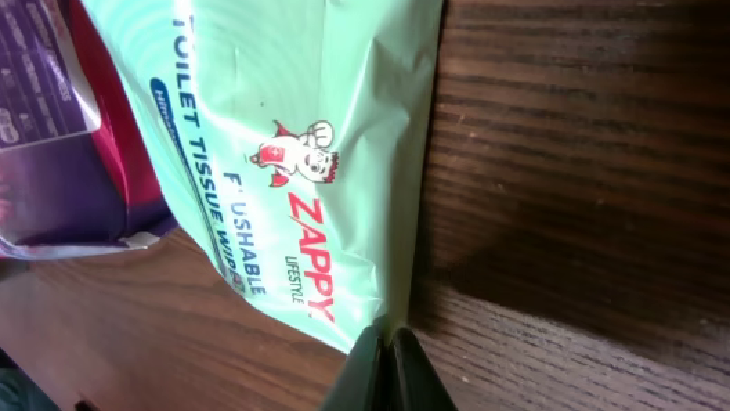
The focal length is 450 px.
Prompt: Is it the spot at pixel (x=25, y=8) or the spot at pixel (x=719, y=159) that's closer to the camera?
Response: I'd say the spot at pixel (x=719, y=159).

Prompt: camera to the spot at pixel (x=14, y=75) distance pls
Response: Roughly 0.109 m.

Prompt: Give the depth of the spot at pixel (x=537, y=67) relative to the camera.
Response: That's 0.078 m.

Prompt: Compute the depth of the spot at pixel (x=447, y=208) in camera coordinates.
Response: About 0.100 m from the camera.

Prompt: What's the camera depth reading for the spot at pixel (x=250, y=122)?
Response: The spot at pixel (x=250, y=122) sits about 0.086 m away.

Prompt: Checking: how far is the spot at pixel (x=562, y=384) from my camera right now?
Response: Its depth is about 0.098 m.

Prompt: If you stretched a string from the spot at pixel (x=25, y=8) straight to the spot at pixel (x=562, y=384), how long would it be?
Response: ~0.152 m

